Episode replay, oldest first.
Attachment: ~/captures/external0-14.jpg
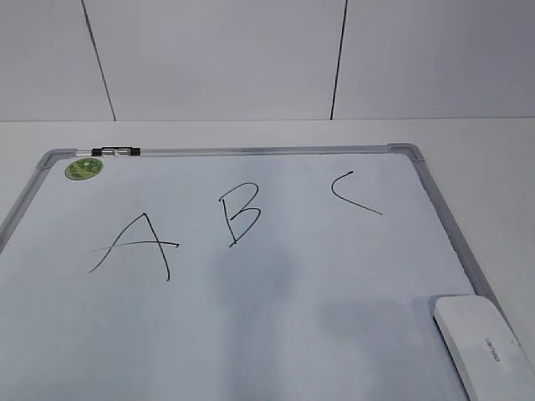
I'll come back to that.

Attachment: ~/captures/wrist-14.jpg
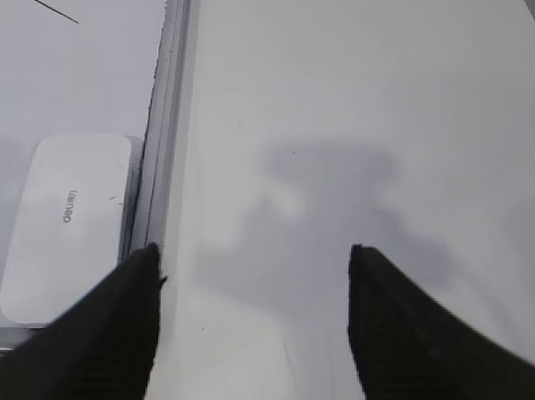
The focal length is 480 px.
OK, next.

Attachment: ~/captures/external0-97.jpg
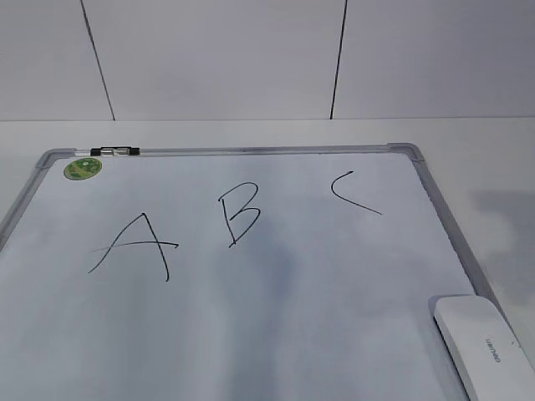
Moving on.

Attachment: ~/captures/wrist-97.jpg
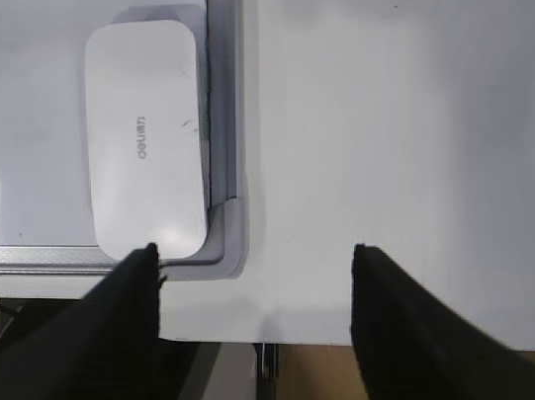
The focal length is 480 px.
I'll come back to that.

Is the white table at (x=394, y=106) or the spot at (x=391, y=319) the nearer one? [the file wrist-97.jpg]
The spot at (x=391, y=319)
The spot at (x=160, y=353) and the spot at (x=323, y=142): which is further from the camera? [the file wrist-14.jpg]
The spot at (x=323, y=142)
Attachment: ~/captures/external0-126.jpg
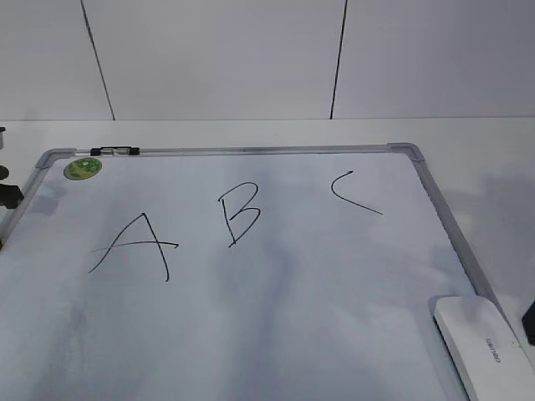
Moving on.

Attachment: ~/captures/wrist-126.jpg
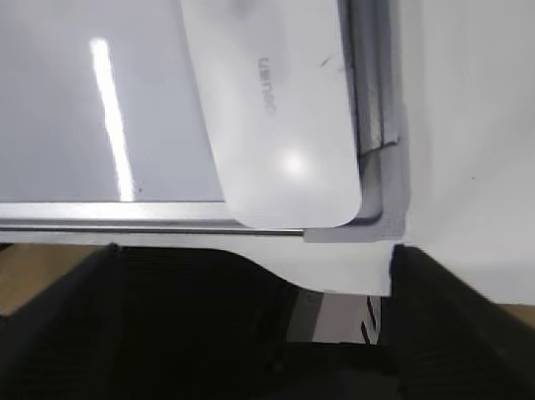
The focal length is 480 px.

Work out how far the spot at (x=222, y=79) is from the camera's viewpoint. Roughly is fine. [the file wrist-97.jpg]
About 285 mm
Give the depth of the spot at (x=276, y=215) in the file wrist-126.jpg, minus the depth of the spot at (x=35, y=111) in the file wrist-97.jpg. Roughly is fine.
-77 mm
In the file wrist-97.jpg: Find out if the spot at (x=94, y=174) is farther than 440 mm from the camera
No
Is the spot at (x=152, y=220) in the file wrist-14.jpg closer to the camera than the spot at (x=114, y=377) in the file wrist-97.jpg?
No
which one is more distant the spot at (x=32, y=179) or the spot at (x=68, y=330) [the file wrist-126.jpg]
The spot at (x=32, y=179)
